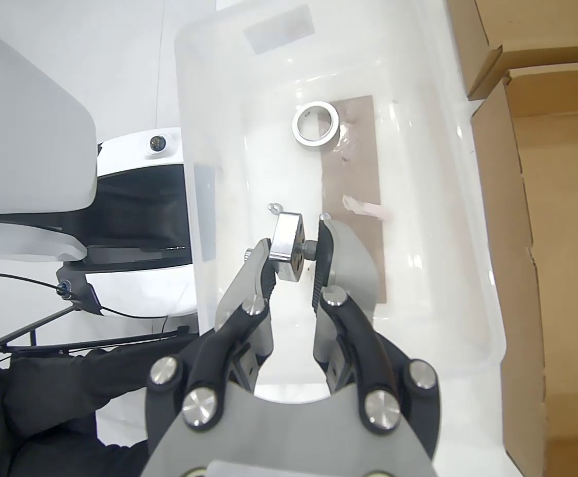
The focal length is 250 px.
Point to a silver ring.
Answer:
(314, 123)

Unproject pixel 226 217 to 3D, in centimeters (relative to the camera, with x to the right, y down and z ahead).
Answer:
(-6.9, -2.6, 28.8)

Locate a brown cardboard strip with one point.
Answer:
(358, 148)

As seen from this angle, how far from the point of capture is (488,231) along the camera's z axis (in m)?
0.218

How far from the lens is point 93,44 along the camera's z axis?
1.309 m

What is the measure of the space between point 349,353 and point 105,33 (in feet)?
6.601

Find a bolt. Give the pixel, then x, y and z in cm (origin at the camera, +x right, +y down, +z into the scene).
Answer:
(289,247), at (0.2, 0.3, 11.5)

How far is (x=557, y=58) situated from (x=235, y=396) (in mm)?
309

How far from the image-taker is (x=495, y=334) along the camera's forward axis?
14.1 centimetres

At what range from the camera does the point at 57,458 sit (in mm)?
575

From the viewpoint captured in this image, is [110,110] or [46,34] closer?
[110,110]

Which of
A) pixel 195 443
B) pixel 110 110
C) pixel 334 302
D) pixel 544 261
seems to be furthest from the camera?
pixel 110 110

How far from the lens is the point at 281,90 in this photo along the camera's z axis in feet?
0.920

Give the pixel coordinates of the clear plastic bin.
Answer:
(471, 288)

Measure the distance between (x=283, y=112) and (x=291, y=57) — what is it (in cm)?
5.5

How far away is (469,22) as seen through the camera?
0.202 m

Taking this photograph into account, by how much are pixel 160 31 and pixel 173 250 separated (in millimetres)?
1233

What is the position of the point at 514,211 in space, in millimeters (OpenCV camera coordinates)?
(167, -20, 177)

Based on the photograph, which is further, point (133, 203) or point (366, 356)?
point (133, 203)

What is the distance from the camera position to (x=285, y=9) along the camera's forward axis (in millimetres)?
202

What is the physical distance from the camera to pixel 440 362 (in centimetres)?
23.0
